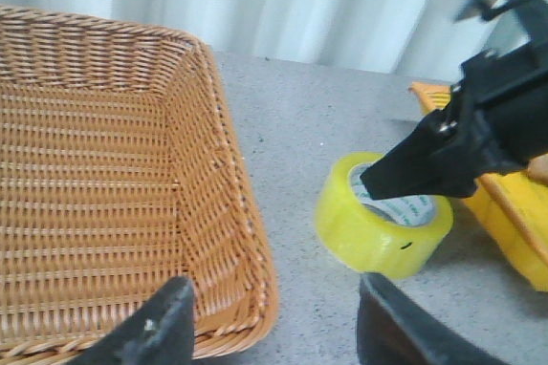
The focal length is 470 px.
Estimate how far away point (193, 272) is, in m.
0.318
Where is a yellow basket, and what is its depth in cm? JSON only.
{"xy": [547, 255], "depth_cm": 36.4}
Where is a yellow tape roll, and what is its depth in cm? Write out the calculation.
Pixel: (390, 236)
Edges: (325, 184), (430, 254)
Size in pixels = √((430 - 325)² + (254 - 184)²) = 126 px
Actual size ≈ 10.0 cm
Depth = focal length × actual size / size in pixels = 470 × 10.0 / 126 = 37.3 cm
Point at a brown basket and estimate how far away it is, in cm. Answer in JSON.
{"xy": [109, 185], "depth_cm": 35.6}
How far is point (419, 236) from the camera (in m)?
0.362
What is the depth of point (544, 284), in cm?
37.9
